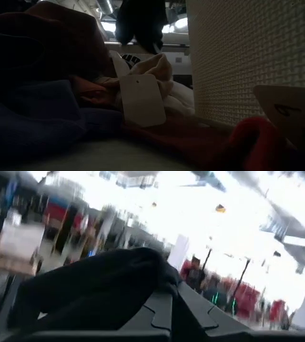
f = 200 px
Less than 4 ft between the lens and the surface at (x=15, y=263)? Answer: No
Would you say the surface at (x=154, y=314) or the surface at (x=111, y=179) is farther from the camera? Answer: It's the surface at (x=111, y=179).
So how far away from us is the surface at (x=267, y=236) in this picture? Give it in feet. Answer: I'd estimate 12.5 ft.
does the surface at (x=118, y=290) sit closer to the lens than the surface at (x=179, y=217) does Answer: Yes
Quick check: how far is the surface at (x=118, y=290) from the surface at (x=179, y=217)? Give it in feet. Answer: Approximately 14.2 ft.
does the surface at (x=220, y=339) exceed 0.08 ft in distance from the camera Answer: Yes
